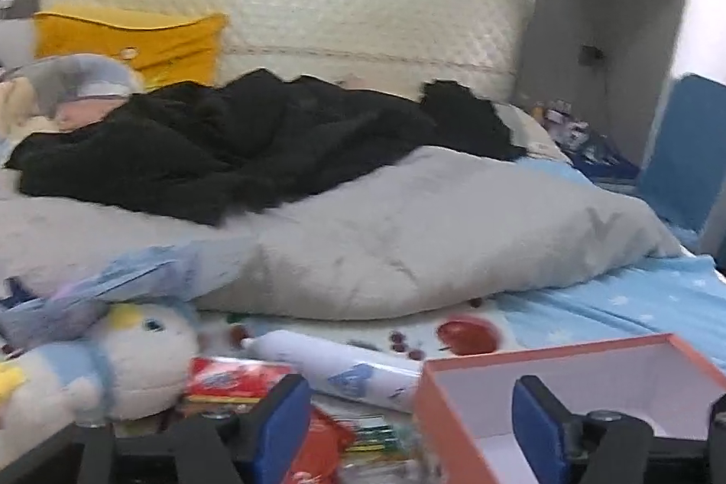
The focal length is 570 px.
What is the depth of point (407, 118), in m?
1.09
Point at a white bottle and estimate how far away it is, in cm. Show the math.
Position in the image: (335, 369)
Edge pixels: (323, 393), (335, 342)
Size in pixels = √((335 - 323)² + (393 - 342)²) = 52 px
Actual size ≈ 5.8 cm
Distance from the camera = focal length · actual size / size in pixels = 570 · 5.8 / 52 = 63.6 cm
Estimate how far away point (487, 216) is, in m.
0.93
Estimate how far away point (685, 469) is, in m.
0.09
